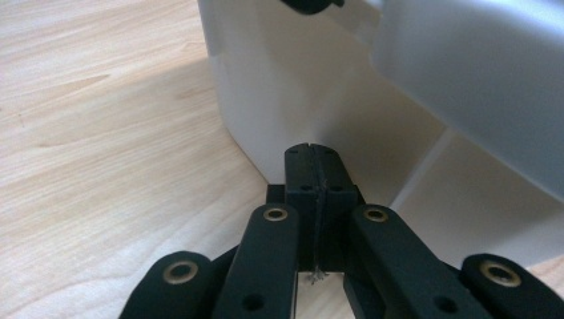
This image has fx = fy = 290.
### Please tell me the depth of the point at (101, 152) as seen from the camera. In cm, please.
18.4 centimetres

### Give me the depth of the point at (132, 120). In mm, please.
202 millimetres

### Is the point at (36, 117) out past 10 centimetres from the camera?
yep

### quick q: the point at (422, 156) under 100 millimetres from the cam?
yep

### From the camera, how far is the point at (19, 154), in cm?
17.9 centimetres

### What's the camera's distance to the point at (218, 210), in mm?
163 millimetres

